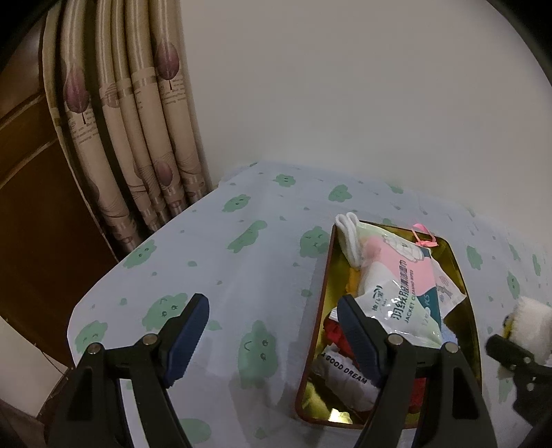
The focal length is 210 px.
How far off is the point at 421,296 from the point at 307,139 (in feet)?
1.338

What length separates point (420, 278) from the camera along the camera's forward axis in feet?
0.434

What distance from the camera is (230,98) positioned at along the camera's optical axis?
1.476 ft

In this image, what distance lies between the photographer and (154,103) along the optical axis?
422mm

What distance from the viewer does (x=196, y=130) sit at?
0.574 m

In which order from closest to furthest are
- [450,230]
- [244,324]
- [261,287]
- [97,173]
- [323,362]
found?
[323,362] < [244,324] < [261,287] < [450,230] < [97,173]

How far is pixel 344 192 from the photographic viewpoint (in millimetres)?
379

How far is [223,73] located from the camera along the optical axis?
1.336 ft

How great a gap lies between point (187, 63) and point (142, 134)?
24.6 centimetres

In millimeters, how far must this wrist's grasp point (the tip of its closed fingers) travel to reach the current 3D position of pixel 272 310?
83

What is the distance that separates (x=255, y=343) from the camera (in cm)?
17.4

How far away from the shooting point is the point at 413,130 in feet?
0.985

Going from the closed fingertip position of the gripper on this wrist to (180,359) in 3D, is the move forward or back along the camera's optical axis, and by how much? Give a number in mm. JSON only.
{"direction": "back", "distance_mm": 62}

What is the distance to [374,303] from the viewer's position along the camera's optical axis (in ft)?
0.403

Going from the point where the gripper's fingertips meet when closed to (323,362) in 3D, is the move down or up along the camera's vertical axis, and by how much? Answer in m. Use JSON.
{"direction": "down", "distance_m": 0.059}

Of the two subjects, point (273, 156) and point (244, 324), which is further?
point (273, 156)

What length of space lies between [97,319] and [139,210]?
416 millimetres

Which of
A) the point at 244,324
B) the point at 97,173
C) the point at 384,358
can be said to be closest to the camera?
the point at 384,358

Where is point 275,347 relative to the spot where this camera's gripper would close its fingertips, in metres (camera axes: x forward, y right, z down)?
(0.042, 0.003, 0.065)

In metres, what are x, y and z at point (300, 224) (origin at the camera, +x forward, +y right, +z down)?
(0.313, 0.042, -0.018)

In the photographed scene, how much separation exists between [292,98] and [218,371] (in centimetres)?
48.2

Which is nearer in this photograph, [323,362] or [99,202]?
[323,362]

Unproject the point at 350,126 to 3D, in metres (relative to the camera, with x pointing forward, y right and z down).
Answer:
(0.366, 0.158, -0.222)

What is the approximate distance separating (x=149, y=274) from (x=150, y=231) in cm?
39.8

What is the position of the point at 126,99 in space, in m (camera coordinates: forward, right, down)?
(0.363, -0.374, -0.352)

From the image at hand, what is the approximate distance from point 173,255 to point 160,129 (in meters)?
0.422

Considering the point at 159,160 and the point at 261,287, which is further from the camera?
the point at 159,160
